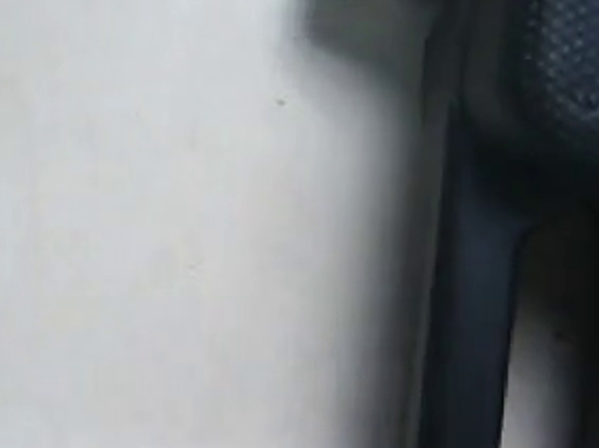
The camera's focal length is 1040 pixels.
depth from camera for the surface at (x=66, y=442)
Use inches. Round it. 7
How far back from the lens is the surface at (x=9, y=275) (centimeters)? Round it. 18
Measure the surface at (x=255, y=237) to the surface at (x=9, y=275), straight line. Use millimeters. 41
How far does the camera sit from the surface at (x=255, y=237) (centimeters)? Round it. 19
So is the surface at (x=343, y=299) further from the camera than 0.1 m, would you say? yep
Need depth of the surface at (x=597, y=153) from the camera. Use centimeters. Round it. 13
